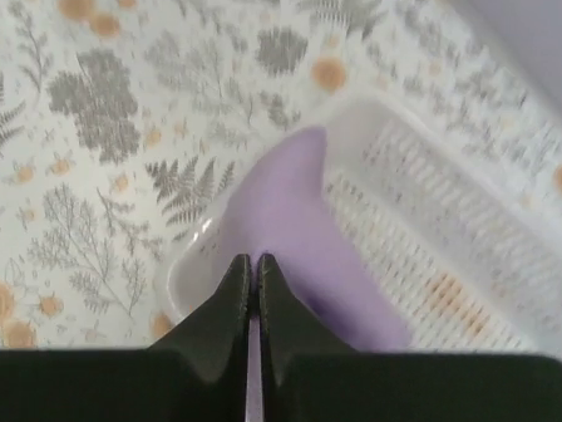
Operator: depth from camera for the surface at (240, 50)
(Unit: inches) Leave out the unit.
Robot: 21.1
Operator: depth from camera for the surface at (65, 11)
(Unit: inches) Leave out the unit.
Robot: 20.5
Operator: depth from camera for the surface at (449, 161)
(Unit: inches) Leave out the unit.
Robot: 21.1
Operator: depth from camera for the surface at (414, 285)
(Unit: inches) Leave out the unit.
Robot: 19.5
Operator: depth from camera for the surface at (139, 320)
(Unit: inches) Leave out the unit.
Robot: 17.8
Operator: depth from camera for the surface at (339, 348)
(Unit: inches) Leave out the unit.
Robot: 3.2
